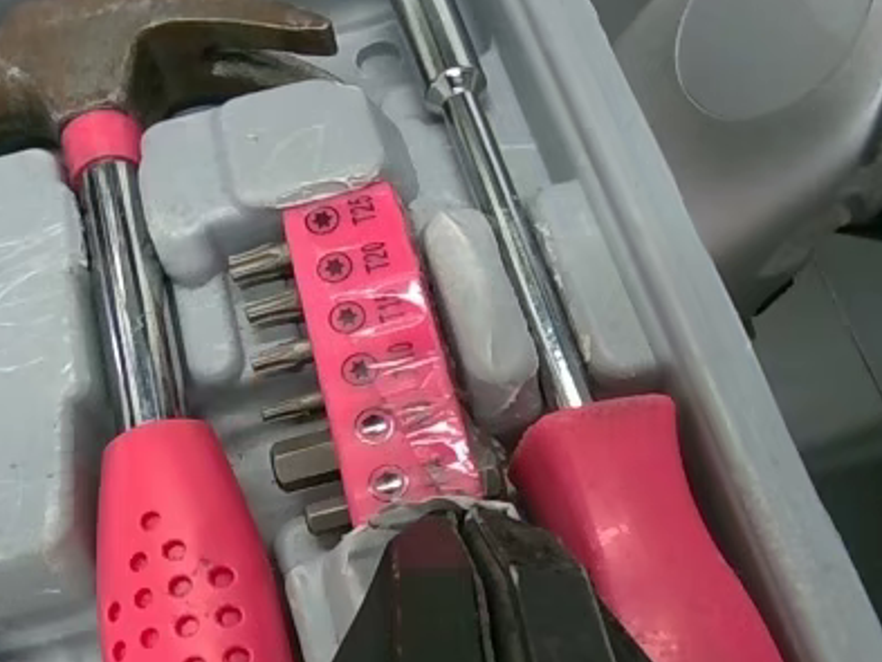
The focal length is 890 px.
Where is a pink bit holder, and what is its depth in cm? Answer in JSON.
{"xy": [360, 337], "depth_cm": 10.1}
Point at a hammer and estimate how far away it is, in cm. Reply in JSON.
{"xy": [115, 207], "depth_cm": 11.5}
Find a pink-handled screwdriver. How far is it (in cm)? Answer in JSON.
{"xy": [651, 586], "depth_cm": 8.3}
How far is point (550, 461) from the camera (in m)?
0.092
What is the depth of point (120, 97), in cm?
11.8
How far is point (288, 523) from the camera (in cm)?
10.2
